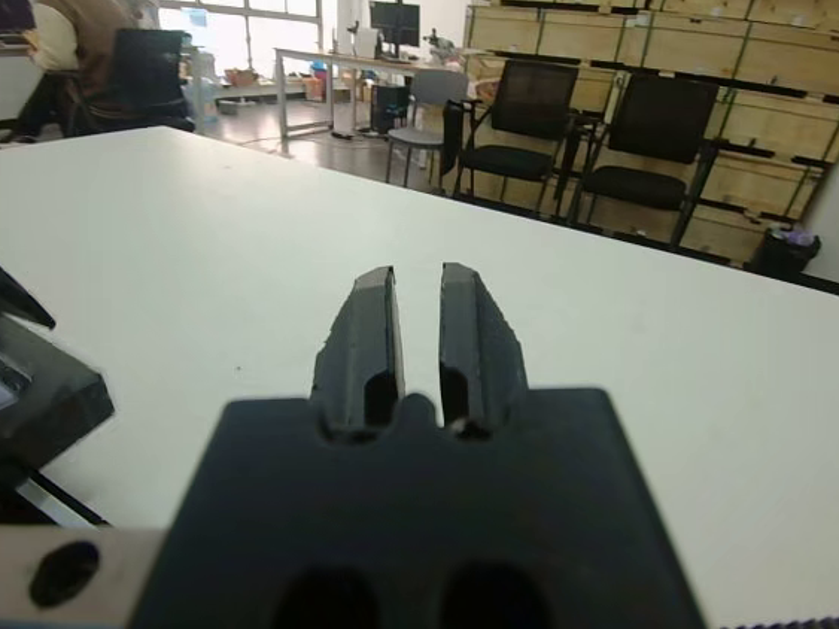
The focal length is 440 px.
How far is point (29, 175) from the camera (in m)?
0.586
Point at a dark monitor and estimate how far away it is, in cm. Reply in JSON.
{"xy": [388, 17], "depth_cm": 422.7}
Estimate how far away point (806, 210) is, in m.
2.326
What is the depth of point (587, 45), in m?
2.757
